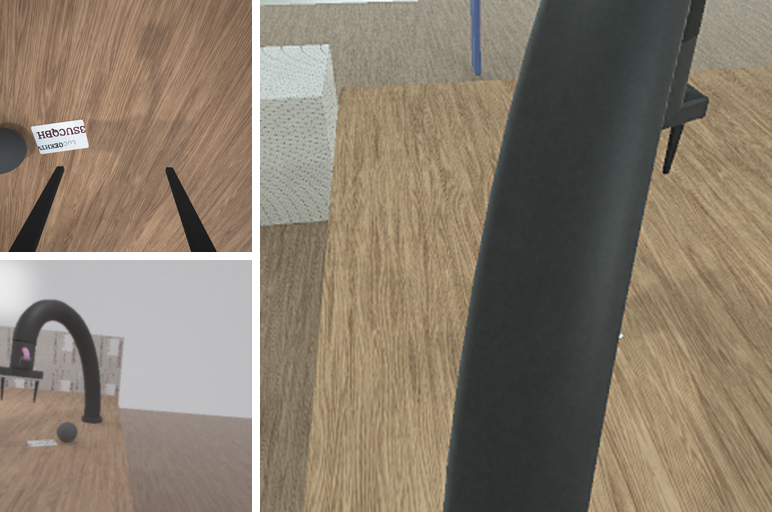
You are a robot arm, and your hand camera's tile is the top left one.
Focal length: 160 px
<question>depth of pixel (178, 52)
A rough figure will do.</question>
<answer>24 cm.</answer>
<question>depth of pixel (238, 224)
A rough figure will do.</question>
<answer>43 cm.</answer>
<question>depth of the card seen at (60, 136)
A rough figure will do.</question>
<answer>27 cm.</answer>
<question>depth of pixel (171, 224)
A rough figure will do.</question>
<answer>40 cm.</answer>
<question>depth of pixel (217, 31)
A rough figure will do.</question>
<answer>24 cm.</answer>
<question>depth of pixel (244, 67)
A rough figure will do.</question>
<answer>27 cm.</answer>
